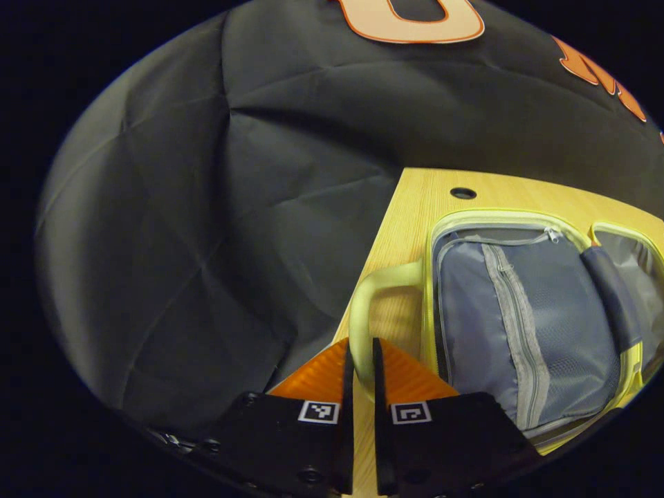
Input: What's the depth to the spot at <259, 294>? (in inches) Number only.
Output: 29.5
Input: Say how far the spot at <347, 364> is from the spot at <288, 264>. (in inches) Number only.
Output: 26.7
Input: Find the depth of the spot at <261, 323>. (in inches) Number only.
Output: 30.8
